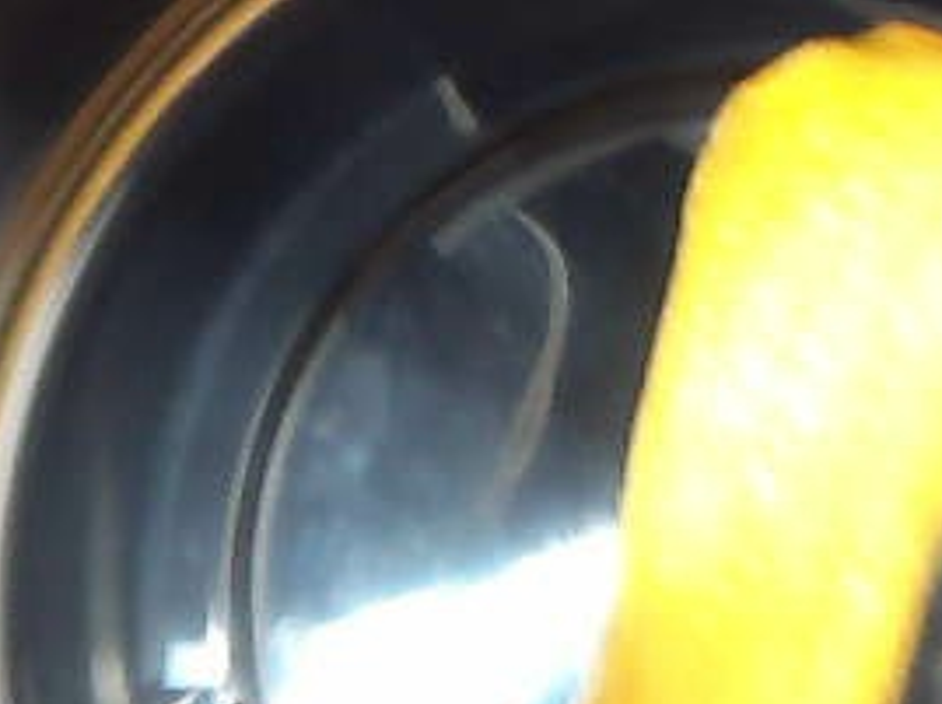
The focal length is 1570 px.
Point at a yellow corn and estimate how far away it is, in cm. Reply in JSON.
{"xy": [786, 621], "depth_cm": 15.0}
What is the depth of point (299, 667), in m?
0.216
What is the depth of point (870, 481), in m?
0.151
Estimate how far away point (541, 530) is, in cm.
21.4
